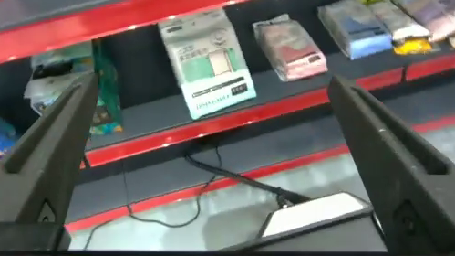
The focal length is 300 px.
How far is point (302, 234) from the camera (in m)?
0.873
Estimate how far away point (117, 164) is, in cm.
105.5
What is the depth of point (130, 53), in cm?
83.7
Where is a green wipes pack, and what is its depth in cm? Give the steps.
Position in the image: (210, 69)
Edges: (174, 72), (240, 48)
Size in pixels = √((240 − 174)² + (72 − 48)²) = 70 px
True size ≈ 17.7 cm
Distance from the camera = focal length × true size ÷ size in pixels = 300 × 17.7 ÷ 70 = 75.9 cm
